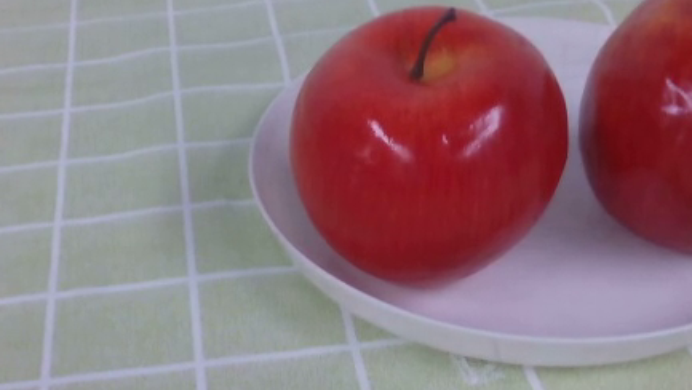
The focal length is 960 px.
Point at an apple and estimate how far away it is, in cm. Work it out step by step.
Pixel: (427, 149)
Endpoints: (307, 212), (550, 70)
Size in pixels = sqrt((550 - 307)^2 + (212 - 70)^2) = 281 px
Real size ≈ 8.0 cm
Distance from the camera = focal length * real size / size in pixels = 960 * 8.0 / 281 = 27.3 cm
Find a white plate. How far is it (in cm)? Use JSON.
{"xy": [584, 294], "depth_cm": 30.2}
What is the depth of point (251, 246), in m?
0.338
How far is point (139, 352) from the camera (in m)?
0.305
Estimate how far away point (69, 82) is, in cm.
43.6
